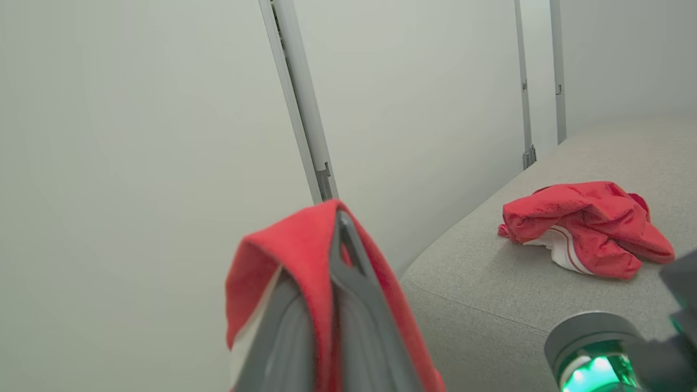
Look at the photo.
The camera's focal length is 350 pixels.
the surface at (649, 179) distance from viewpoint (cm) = 65
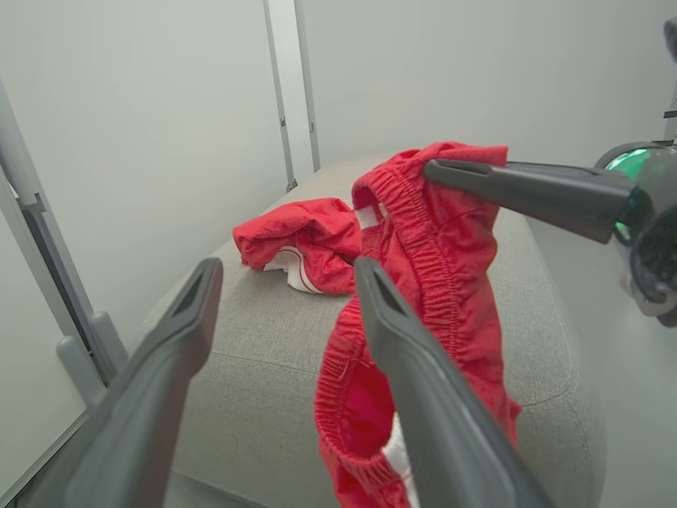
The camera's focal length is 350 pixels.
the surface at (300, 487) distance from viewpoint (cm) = 39
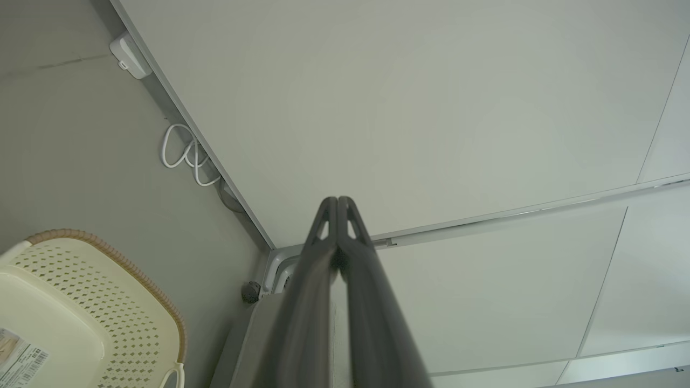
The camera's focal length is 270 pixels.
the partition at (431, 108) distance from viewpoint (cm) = 66
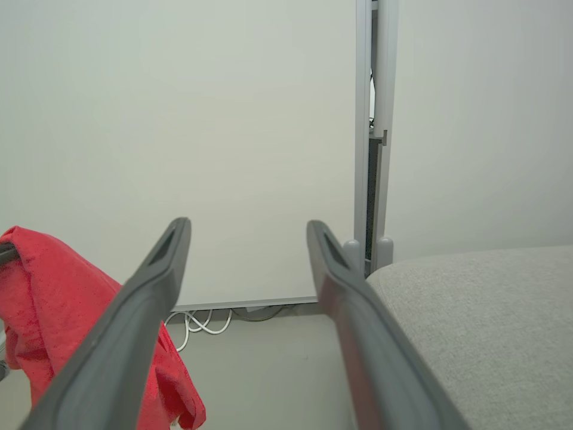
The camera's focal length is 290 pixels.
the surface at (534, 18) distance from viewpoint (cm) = 59
